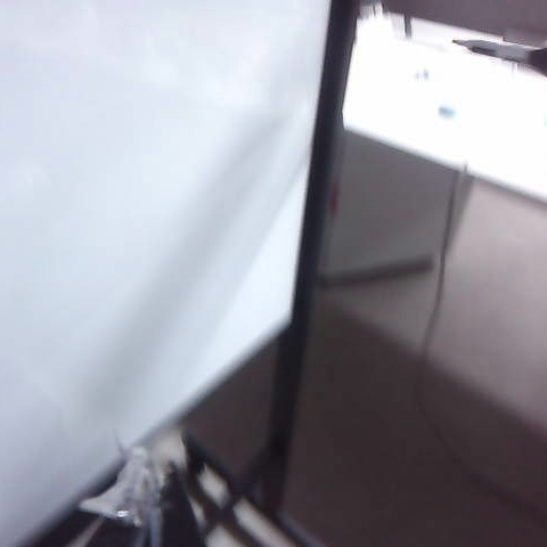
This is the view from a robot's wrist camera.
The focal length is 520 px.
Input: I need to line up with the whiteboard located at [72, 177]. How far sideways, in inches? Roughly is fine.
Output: left by 4 in
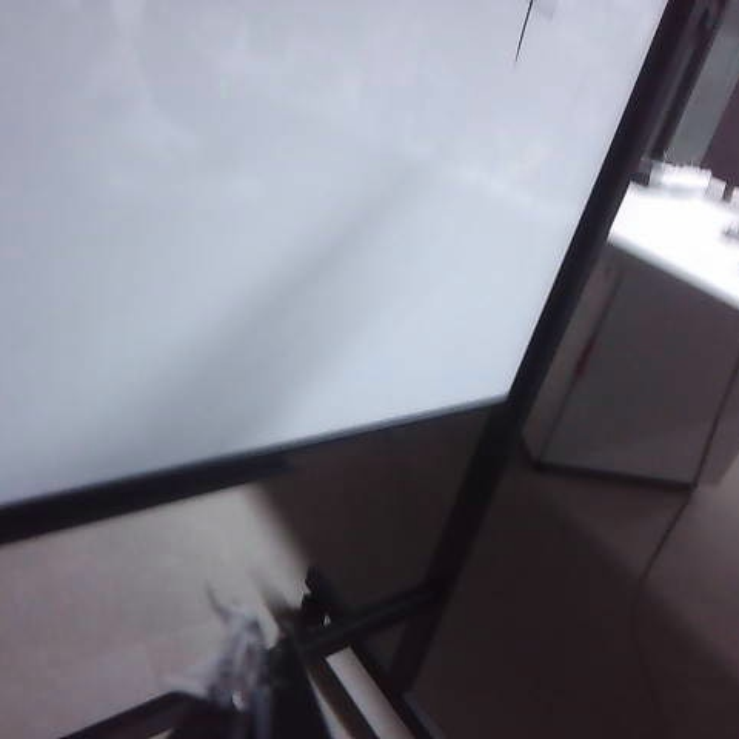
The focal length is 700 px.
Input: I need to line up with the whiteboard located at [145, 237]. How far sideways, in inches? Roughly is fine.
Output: left by 5 in
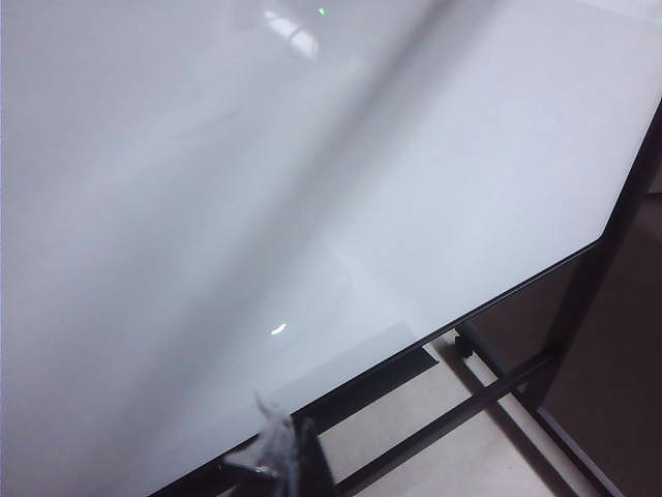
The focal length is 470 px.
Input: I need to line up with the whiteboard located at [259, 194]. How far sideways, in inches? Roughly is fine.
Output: left by 2 in
